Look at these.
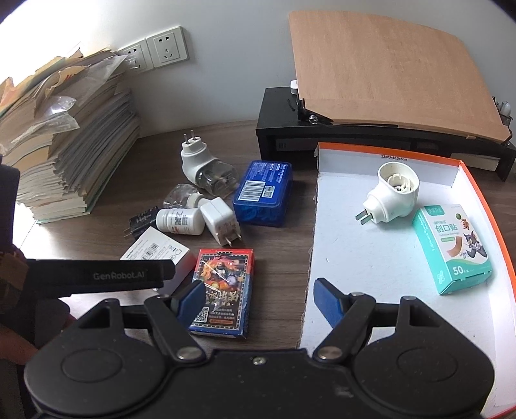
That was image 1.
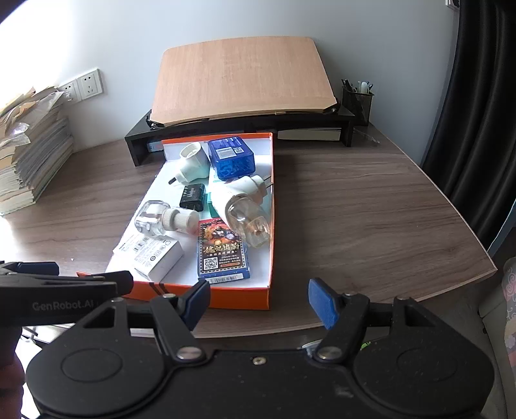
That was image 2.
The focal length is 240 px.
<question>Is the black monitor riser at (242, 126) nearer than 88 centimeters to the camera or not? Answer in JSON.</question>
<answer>{"answer": true}</answer>
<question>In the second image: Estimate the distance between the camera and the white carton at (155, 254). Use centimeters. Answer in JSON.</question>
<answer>{"answer_cm": 26.7}</answer>
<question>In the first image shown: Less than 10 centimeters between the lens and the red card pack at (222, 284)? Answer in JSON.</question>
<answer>{"answer": false}</answer>
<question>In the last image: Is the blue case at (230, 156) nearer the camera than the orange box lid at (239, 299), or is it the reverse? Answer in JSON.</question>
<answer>{"answer": "orange box lid"}</answer>
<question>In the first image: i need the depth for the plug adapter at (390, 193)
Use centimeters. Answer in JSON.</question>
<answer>{"answer_cm": 23.0}</answer>
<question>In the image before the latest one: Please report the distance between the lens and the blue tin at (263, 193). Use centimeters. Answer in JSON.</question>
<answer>{"answer_cm": 28.3}</answer>
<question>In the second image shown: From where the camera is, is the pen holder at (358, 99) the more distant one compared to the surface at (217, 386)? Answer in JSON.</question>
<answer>{"answer": true}</answer>
